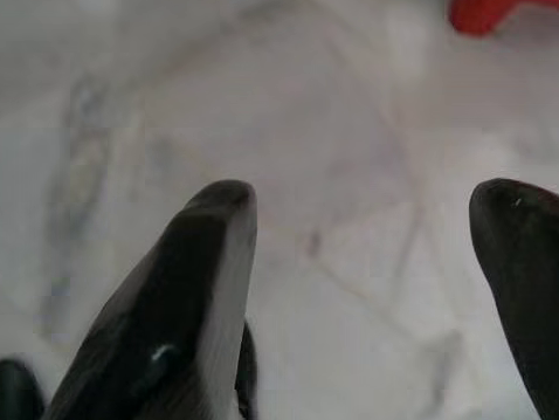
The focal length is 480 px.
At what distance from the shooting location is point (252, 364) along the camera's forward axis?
2.135 ft

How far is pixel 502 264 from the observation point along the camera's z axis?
88 mm

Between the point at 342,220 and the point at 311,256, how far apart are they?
6.6 centimetres

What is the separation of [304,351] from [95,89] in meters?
0.502

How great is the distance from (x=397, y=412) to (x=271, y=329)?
0.198 m

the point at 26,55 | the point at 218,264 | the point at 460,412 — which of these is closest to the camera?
the point at 218,264

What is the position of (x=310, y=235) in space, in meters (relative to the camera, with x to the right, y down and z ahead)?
(0.043, 0.035, 0.666)

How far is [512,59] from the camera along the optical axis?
78.7cm

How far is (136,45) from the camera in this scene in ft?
2.508

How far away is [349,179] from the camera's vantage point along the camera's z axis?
68.3cm

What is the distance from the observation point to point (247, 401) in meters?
0.647

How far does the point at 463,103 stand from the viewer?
756 mm

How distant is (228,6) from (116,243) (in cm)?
43.3

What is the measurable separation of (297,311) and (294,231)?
0.109m

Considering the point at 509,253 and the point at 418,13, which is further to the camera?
the point at 418,13

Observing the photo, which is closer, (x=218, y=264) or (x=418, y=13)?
(x=218, y=264)

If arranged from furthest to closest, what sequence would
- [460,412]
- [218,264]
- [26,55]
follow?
[26,55] → [460,412] → [218,264]

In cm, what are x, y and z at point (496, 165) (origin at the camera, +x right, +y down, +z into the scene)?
(33.9, -7.0, 73.0)

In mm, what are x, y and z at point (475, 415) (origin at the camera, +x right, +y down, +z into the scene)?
(259, 272, 639)

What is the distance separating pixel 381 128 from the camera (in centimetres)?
70.3

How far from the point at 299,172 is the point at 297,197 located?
0.119 feet

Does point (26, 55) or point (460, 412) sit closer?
point (460, 412)

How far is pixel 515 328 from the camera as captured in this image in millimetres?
86
